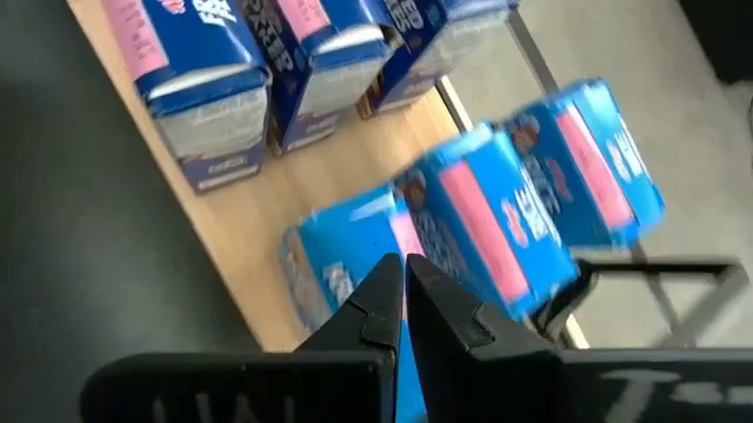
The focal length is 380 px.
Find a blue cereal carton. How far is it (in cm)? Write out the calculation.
Pixel: (577, 148)
Edge pixels: (551, 95), (624, 246)
Size in pixels = √((624 - 551)² + (246 - 95)²) = 168 px
Physical size ≈ 7.4 cm
Distance from the camera = focal length × physical size / size in pixels = 380 × 7.4 / 168 = 16.7 cm
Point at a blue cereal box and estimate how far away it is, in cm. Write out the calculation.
Pixel: (482, 222)
Edge pixels: (441, 146), (528, 314)
Size in pixels = √((528 - 441)² + (314 - 146)²) = 189 px
Physical size ≈ 7.2 cm
Distance from the camera = focal length × physical size / size in pixels = 380 × 7.2 / 189 = 14.5 cm
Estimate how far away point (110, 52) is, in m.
0.23
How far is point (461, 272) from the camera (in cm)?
15.7
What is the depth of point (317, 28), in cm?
13.2
